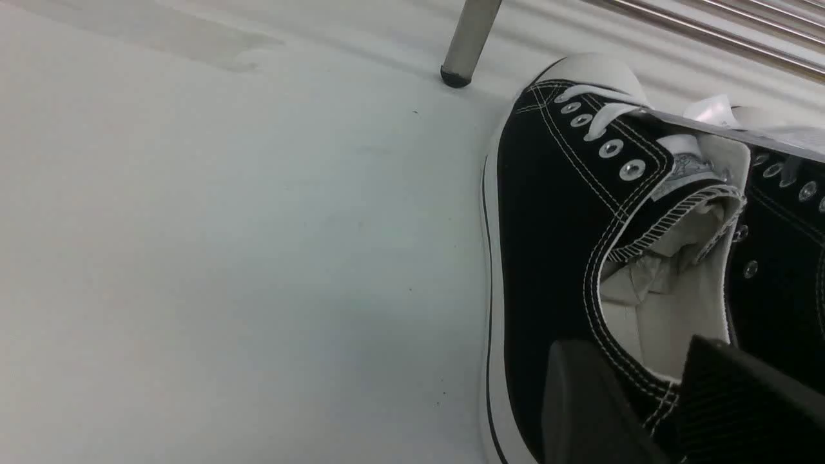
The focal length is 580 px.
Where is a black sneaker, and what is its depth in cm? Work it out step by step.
Location: (614, 200)
Endpoints: (490, 259), (725, 260)
Size in pixels = √((725 - 490)² + (260 - 259)²) = 235 px
Physical size ≈ 9.8 cm
Distance from the camera = focal length × physical size / size in pixels = 580 × 9.8 / 235 = 24.2 cm
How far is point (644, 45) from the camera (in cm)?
49.6
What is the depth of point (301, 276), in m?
0.24
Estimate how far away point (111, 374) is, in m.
0.19
